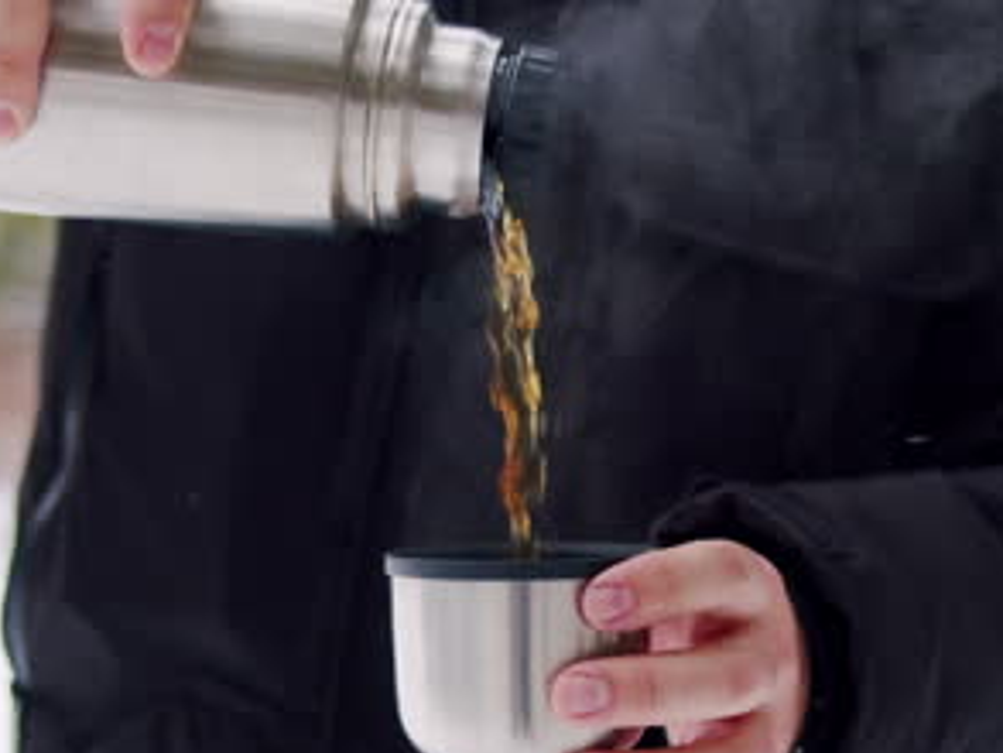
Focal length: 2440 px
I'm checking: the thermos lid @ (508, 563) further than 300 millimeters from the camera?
Yes
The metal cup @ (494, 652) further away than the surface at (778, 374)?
No
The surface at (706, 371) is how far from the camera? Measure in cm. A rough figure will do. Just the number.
93
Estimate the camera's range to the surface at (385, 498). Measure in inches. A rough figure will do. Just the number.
36
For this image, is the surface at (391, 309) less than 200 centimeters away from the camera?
Yes
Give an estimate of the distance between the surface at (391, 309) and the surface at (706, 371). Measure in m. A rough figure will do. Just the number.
0.12
